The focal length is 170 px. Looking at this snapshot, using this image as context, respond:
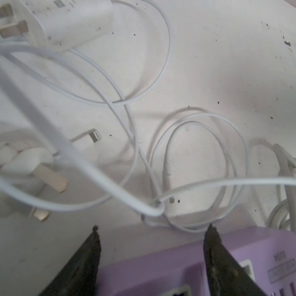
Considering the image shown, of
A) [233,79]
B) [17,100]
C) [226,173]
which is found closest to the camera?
[17,100]

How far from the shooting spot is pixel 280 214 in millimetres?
178

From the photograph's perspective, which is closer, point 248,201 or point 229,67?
point 248,201

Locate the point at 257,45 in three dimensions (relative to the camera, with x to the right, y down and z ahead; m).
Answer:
(0.181, -0.158, 0.266)

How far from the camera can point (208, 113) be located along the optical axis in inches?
6.70

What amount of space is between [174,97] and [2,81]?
0.128 metres

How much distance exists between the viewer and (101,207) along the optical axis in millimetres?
109

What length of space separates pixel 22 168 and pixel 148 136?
8.4cm

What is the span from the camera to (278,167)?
0.201 m

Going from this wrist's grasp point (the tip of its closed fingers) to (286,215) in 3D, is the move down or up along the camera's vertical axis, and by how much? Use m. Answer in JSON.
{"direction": "down", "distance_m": 0.020}

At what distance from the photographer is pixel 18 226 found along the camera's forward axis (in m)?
0.090

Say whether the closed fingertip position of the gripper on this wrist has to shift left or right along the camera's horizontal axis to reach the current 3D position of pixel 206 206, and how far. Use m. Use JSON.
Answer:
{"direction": "right", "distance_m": 0.049}

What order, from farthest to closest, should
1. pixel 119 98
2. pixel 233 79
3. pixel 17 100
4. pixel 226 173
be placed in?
1. pixel 233 79
2. pixel 226 173
3. pixel 119 98
4. pixel 17 100

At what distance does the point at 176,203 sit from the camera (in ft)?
0.434

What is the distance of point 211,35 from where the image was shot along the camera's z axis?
216 millimetres

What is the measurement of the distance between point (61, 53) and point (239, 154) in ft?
0.612

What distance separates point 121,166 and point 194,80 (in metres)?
0.122

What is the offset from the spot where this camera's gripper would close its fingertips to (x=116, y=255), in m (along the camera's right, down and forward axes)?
(-0.021, 0.014, 0.011)

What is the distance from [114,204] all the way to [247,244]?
95mm

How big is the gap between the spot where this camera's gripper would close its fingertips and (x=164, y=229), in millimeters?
31

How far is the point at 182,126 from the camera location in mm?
154

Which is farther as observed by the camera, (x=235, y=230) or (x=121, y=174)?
(x=235, y=230)

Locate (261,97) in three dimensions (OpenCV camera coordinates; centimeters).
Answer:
(15.9, -6.6, 22.8)

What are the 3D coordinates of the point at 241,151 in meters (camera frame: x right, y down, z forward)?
(0.103, 0.004, 0.181)

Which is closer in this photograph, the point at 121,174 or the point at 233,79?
the point at 121,174

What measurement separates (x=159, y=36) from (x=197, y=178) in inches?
5.58

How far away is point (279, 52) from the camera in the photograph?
11.66 inches
